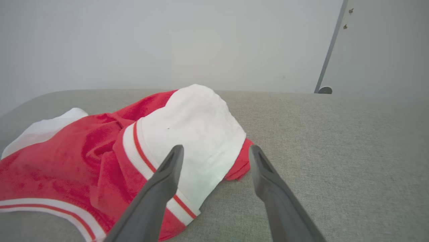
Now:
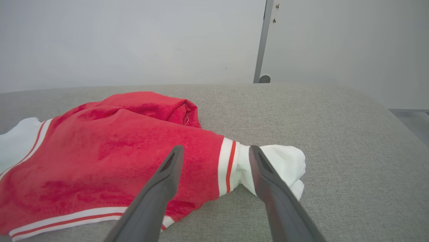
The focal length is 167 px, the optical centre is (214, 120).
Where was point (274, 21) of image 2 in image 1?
[345, 27]
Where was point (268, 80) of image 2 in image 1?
[329, 92]
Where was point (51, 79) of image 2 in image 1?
[111, 81]
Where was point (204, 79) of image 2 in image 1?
[257, 88]
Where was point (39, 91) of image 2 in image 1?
[102, 90]
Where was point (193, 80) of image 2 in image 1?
[245, 89]
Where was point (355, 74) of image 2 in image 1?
out of view
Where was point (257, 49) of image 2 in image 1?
[324, 57]
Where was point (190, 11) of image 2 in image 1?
[253, 16]
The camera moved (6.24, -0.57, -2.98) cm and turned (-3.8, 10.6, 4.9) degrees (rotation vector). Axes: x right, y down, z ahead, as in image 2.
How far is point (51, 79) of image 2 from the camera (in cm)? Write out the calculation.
Same point in image 1: (111, 81)
Lens distortion: too large to triangulate
Depth ≈ 56.8 cm
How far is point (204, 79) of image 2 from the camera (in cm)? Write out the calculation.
Same point in image 1: (257, 88)
Lens distortion: small
Corrected for the turn = (257, 88) rotated by (3.8, -10.6, -4.9) degrees = (222, 75)
Disparity in x = 222 - 204 = 18 px
Pixels from centre = 222 - 214 = 8 px
Depth = (focal length · move right - pixels from centre · move ahead) / disparity = (167 · 6.24 - 8 · (-2.98)) / 18 = (1042.08 - (-23.84)) / 18 = 1065.92 / 18 = 59.2 cm
